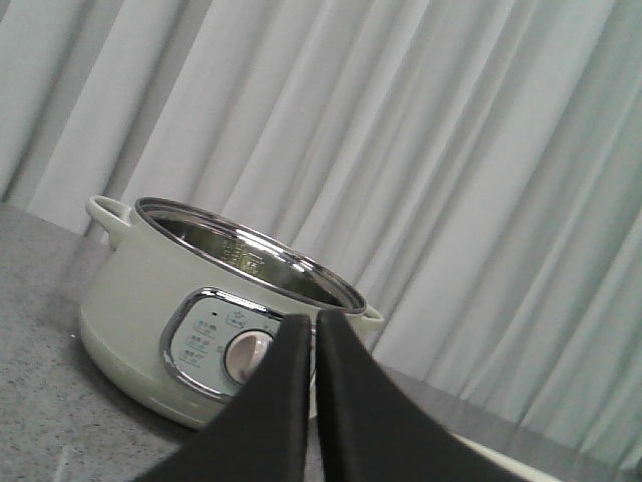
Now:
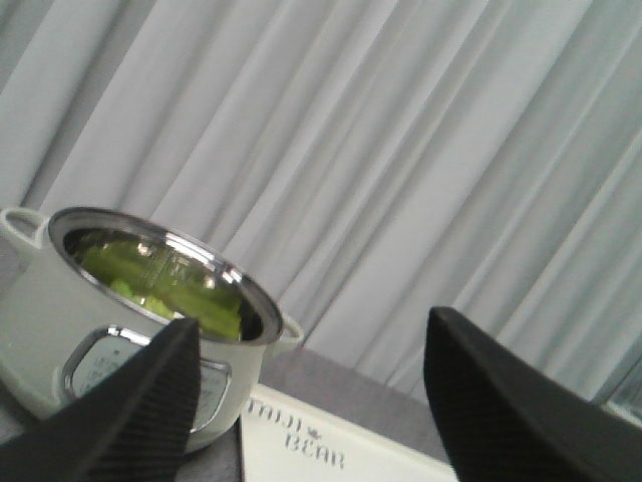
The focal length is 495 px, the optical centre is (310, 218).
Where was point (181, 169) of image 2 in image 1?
[240, 178]
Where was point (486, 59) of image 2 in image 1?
[535, 52]
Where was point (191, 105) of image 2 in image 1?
[247, 117]
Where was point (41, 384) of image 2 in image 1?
[139, 353]
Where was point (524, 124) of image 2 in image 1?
[580, 114]
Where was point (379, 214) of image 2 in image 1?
[439, 215]
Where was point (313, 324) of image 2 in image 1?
[378, 334]
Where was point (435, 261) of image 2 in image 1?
[501, 262]
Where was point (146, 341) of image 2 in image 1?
[243, 303]
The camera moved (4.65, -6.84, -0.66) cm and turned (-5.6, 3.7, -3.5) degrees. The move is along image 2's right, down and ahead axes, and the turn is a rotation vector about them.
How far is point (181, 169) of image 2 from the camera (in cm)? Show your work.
Match in image 1: (240, 178)
Lens distortion: small
Corrected for the turn = (240, 178) rotated by (5.6, -3.7, 3.5) degrees = (210, 123)
Disparity in y = 123 - 169 = -46 px
Pixels from centre = 123 - 218 = -95 px
Depth = (focal length · move down - pixels from centre · move ahead) / disparity = (495 · (-6.84) - (-95) · (-0.66)) / (-46) = (-3385.8 - 62.7) / (-46) = -3448.5 / (-46) = 75.0 cm
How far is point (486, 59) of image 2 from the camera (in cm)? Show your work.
Match in image 1: (535, 52)
Lens distortion: small
Corrected for the turn = (535, 52) rotated by (5.6, -3.7, 3.5) degrees = (516, 15)
Disparity in y = 15 - 59 = -44 px
Pixels from centre = 15 - 218 = -203 px
Depth = (focal length · move down - pixels from centre · move ahead) / disparity = (495 · (-6.84) - (-203) · (-0.66)) / (-44) = (-3385.8 - 133.98) / (-44) = -3519.78 / (-44) = 80.0 cm
